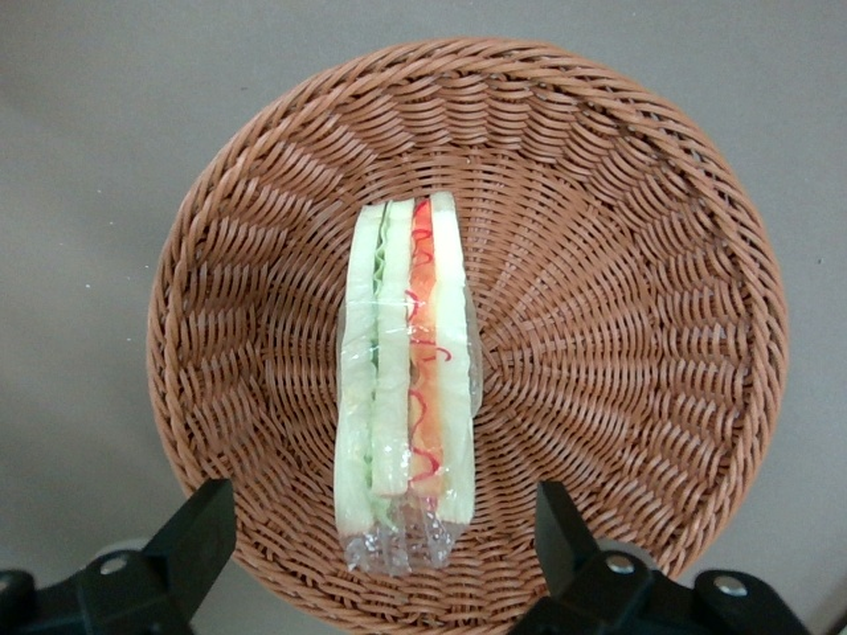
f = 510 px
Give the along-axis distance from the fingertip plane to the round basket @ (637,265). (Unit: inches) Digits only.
4.5

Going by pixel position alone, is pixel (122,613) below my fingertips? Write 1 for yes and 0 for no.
1

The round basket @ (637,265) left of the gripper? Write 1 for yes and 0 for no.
0

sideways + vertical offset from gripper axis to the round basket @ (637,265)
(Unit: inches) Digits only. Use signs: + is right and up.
(4.8, 2.6)

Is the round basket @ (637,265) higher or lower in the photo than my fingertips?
higher

